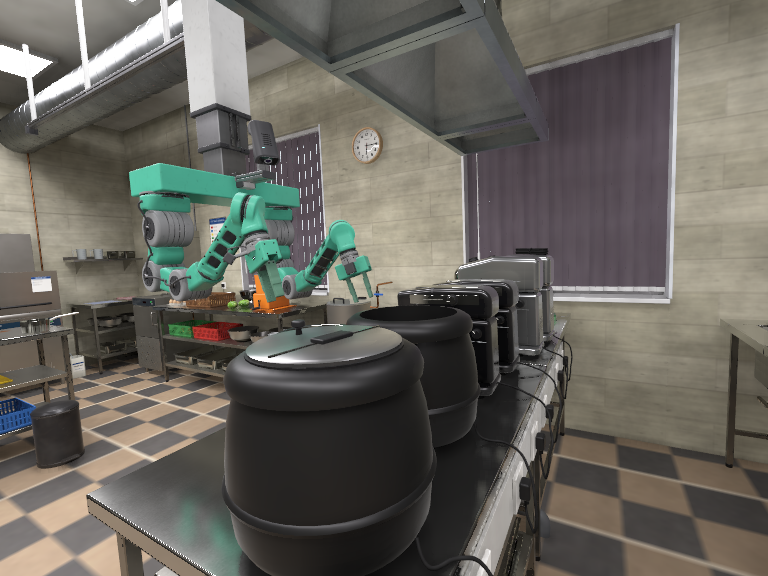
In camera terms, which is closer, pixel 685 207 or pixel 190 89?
pixel 190 89

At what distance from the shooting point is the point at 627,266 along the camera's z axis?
241.7cm

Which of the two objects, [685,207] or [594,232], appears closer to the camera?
[685,207]

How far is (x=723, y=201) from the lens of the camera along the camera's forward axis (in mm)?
2108

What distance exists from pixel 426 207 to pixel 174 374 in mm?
3530

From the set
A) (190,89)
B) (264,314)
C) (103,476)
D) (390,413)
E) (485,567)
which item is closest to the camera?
(390,413)

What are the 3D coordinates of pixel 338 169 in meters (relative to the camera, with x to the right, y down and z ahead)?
(-0.423, -1.102, 3.430)

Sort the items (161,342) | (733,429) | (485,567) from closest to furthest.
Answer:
(485,567) < (733,429) < (161,342)

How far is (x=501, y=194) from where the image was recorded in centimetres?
278.3

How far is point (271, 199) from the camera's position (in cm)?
146.9

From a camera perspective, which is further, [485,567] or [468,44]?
[468,44]

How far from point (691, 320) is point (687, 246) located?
44.8cm

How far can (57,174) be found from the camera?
4616 mm

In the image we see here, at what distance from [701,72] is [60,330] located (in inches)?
175.88

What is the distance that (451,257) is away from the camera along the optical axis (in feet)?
9.713

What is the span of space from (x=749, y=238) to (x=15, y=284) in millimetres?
6092

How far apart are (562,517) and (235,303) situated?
9.818 feet

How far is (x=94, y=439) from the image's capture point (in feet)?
9.151

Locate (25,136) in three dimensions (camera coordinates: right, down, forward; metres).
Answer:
(-3.786, -1.600, 3.895)

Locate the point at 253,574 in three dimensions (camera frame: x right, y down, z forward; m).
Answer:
(-0.186, 0.408, 0.525)

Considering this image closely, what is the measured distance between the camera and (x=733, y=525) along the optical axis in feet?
5.508

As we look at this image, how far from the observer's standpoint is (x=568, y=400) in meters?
2.627

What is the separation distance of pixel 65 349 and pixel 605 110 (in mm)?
4143
